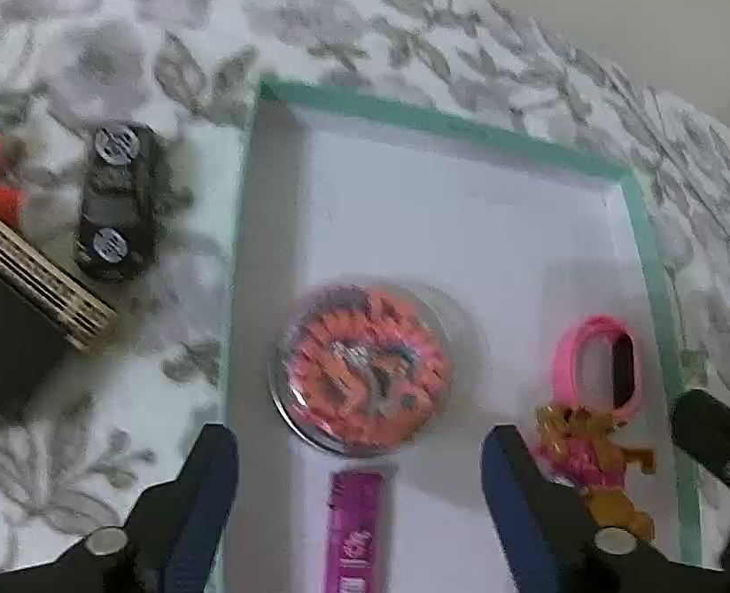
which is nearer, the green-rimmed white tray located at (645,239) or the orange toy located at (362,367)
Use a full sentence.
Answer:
Out of the green-rimmed white tray located at (645,239) and the orange toy located at (362,367), closest to the camera is the orange toy.
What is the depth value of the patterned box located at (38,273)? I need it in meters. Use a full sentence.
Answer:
The camera sees the patterned box located at (38,273) at a depth of 0.179m.
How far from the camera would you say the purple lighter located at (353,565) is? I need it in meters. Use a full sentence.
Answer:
From the lens, the purple lighter located at (353,565) is about 0.187m away.
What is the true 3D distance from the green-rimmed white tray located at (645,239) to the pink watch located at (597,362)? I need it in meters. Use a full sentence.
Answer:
The distance separating the green-rimmed white tray located at (645,239) and the pink watch located at (597,362) is roughly 0.083m.
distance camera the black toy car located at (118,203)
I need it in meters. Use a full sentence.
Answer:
The z-distance from the camera to the black toy car located at (118,203) is 0.201m.
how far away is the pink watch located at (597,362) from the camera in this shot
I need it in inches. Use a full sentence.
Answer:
The pink watch located at (597,362) has a depth from the camera of 10.7in.
